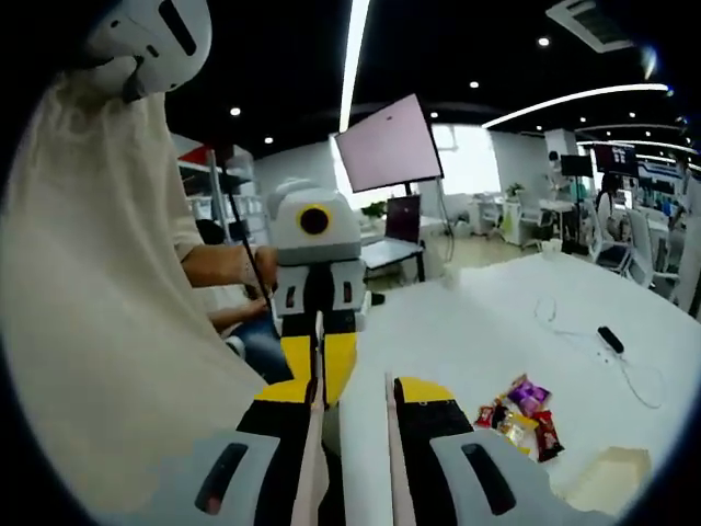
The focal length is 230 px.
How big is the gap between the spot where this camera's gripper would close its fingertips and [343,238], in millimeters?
111

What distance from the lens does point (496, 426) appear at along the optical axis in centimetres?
27.0

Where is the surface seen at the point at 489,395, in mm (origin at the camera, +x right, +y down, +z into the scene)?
(259, 238, 347)

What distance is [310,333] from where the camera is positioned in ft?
0.502

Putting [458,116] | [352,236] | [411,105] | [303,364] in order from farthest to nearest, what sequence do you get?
[458,116]
[411,105]
[352,236]
[303,364]

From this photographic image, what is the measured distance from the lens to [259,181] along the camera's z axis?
444.6 cm

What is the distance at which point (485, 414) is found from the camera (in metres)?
0.298

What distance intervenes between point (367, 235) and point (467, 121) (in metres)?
4.376

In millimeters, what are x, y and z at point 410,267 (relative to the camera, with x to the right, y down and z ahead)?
(642, -45, 2633)

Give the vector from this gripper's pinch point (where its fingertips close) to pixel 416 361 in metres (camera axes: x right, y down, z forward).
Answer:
(0.135, 0.155, 0.379)

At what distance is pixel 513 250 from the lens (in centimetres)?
318.5

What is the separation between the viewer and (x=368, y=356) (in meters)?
0.561

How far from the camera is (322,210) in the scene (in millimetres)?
182

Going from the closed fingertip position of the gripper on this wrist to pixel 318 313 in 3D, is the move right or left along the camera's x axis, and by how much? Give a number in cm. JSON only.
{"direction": "left", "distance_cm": 3.9}

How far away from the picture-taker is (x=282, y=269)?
20.9 cm

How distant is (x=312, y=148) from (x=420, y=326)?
4686 millimetres

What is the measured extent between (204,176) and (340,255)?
7.958ft

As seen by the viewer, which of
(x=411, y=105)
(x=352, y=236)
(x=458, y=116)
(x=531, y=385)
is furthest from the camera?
(x=458, y=116)

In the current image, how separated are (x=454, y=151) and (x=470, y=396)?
537.9cm

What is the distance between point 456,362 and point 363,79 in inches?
145.74

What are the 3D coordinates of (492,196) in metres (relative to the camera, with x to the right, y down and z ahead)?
(2.848, -1.556, 4.018)

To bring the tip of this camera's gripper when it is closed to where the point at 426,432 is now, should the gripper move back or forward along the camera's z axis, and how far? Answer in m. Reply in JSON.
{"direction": "back", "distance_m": 0.069}

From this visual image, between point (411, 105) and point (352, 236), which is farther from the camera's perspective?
point (411, 105)

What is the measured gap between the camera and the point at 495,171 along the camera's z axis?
14.352ft

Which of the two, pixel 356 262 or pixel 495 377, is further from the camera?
pixel 495 377

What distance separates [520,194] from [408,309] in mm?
3693

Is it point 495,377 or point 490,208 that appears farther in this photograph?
point 490,208
